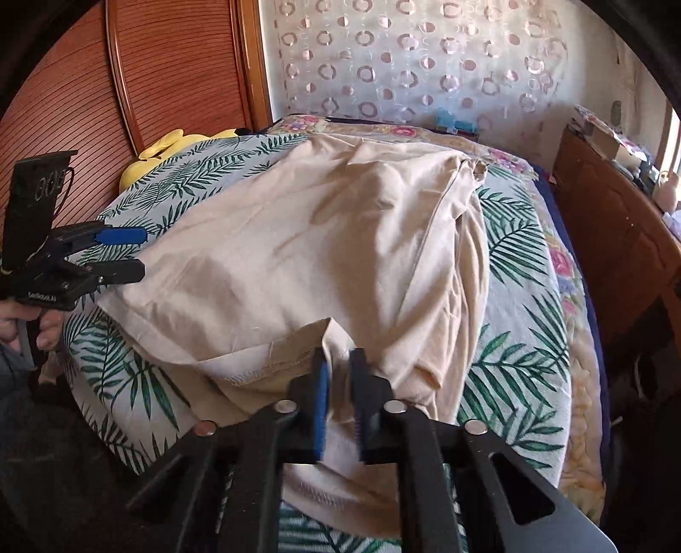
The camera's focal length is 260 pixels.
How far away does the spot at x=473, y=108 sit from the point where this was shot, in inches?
Close to 54.5 inches.
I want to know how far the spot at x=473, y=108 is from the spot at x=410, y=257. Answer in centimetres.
Roughly 202.0 centimetres.
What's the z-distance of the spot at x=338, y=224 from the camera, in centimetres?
Somewhere near 19.9 centimetres.
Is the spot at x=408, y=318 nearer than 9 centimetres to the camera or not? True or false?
false
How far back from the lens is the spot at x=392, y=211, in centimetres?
The spot at x=392, y=211 sits about 18.3 centimetres away.
